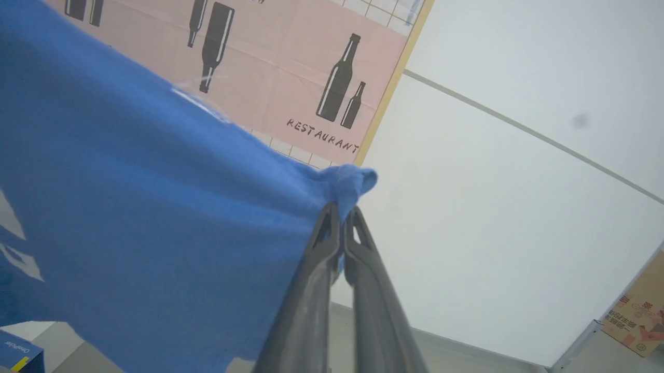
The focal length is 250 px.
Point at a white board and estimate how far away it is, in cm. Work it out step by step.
Location: (517, 237)
Edges: (444, 337), (541, 141)
Apparent span = √((541 − 444)² + (337 − 141)²) = 219 px
Real span ≈ 70.3 cm
Depth = focal length × real span / apparent span = 250 × 70.3 / 219 = 80.3 cm
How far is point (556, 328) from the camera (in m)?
0.863
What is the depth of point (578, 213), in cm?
73.0
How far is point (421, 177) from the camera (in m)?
0.706
